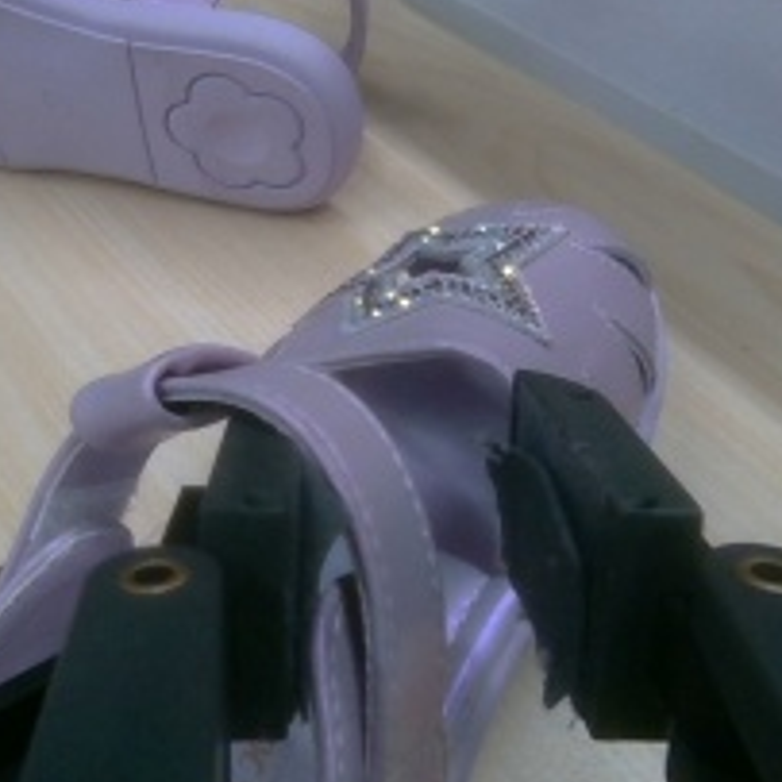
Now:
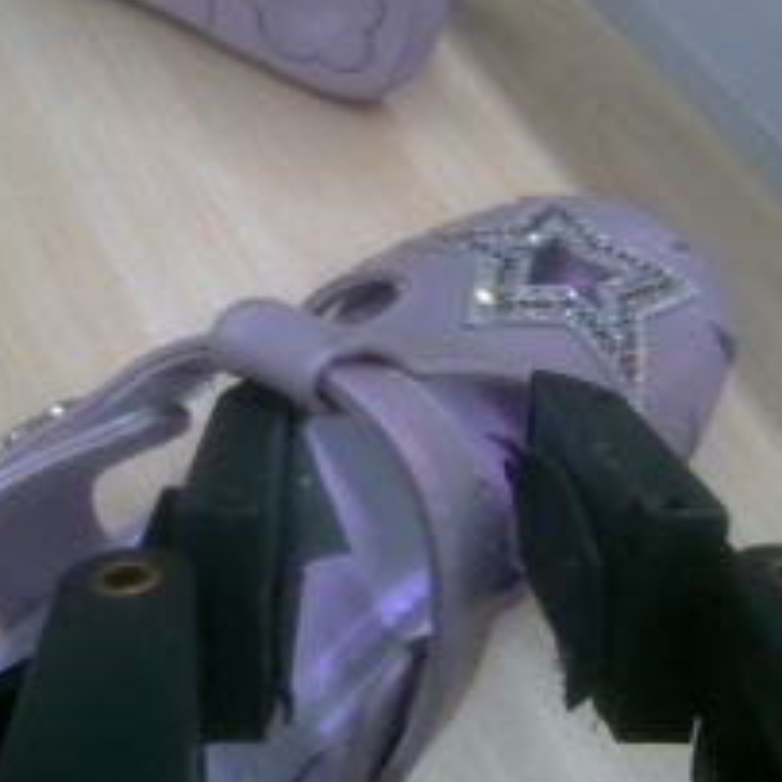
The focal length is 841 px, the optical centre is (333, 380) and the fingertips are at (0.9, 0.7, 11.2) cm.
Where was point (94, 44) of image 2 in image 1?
[56, 222]
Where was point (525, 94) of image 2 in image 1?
[464, 162]
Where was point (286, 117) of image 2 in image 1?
[243, 241]
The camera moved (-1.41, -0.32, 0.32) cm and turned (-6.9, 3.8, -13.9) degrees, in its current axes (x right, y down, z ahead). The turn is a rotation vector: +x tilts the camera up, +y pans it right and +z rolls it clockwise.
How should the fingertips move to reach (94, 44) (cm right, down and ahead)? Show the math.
Same point in image 1: (56, 222)
Lens distortion: small
Without the rotation = (56, 222) rotated by (6.9, -3.8, 13.9) degrees = (44, 36)
Parallax in x = 44 - 94 = -50 px
Pixels from centre = 44 - 333 = -289 px
Depth = (focal length * move right - pixels from centre * move ahead) / parallax = (841 * (-1.41) - (-289) * 0.32) / (-50) = (-1185.81 - (-92.48)) / (-50) = -1093.33 / (-50) = 21.9 cm
Right of the camera = (x - centre x) * depth / focal length = (94 - 333) * 21.9 / 841 = -6.2 cm
Down from the camera = (y - centre y) * depth / focal length = (44 - 380) * 21.9 / 841 = -8.7 cm
Offset = (right, down, depth) - fingertips = (-6.2, -8.7, 21.9) - (0.9, 0.7, 11.2) = (-7.1, -9.4, 10.7) cm
Between the fingers? no
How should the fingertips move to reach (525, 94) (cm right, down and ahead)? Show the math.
Same point in image 1: (464, 162)
Lens distortion: small
Without the rotation = (464, 162) rotated by (6.9, -3.8, 13.9) degrees = (474, 87)
Parallax in x = 474 - 525 = -51 px
Pixels from centre = 474 - 333 = 141 px
Depth = (focal length * move right - pixels from centre * move ahead) / parallax = (841 * (-1.41) - 141 * 0.32) / (-51) = (-1185.81 - 45.12) / (-51) = -1230.93 / (-51) = 24.1 cm
Right of the camera = (x - centre x) * depth / focal length = (525 - 333) * 24.1 / 841 = 5.5 cm
Down from the camera = (y - centre y) * depth / focal length = (94 - 380) * 24.1 / 841 = -8.2 cm
Offset = (right, down, depth) - fingertips = (5.5, -8.2, 24.1) - (0.9, 0.7, 11.2) = (4.6, -8.9, 12.9) cm
Between the fingers? no
